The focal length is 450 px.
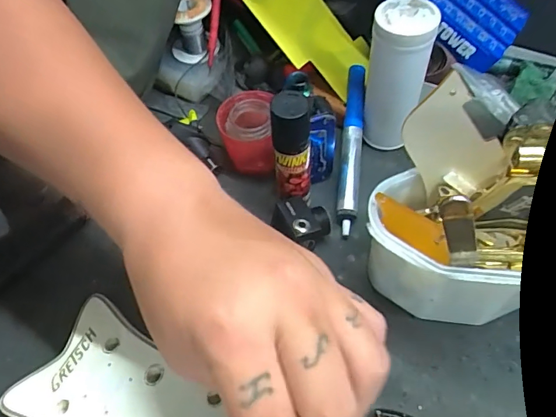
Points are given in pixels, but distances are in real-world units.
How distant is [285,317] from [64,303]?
10.66 inches

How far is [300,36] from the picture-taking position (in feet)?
1.427

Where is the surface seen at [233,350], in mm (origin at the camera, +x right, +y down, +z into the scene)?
(-17, 54, 172)

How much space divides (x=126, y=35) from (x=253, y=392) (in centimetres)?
38.5

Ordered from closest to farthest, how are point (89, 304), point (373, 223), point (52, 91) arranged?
point (52, 91)
point (373, 223)
point (89, 304)

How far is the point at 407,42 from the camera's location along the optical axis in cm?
34.4

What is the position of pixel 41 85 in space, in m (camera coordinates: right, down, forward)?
(-0.133, -0.069, 0.252)

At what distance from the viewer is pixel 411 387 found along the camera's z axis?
0.331m

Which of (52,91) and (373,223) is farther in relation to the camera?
(373,223)

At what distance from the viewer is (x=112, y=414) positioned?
271mm

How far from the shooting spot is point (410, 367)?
0.338m

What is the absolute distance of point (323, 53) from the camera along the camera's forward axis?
44.8cm

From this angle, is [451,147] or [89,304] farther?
[89,304]

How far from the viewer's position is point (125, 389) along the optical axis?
27.9 centimetres

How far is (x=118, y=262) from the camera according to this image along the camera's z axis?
390 mm

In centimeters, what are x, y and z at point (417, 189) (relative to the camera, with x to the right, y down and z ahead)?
(10.1, -1.4, 32.5)

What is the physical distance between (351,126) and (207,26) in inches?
7.35

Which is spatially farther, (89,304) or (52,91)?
(89,304)

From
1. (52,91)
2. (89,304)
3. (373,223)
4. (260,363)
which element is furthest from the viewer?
(89,304)

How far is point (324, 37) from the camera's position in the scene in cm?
44.3

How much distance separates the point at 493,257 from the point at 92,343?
0.917ft

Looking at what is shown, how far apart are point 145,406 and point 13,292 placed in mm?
191

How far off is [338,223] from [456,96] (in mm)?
172
